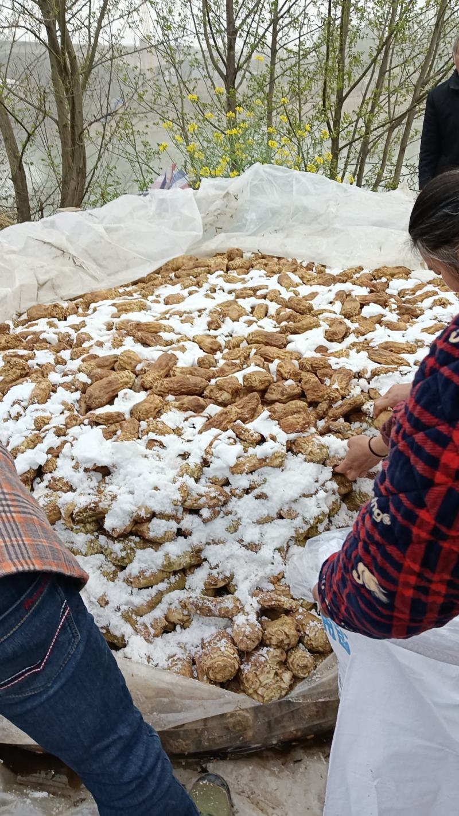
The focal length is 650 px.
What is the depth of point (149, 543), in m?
0.978
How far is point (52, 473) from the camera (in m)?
1.025
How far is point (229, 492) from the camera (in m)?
1.004
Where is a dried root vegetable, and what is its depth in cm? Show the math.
Pixel: (265, 675)
Endpoints: (263, 647), (268, 702)
Apparent size = sqrt((268 - 263)**2 + (702 - 647)**2) = 55 px
Real size ~ 7.5 cm
Distance from the camera = focal length * real size / apparent size = 650 * 7.5 / 55 = 88.6 cm
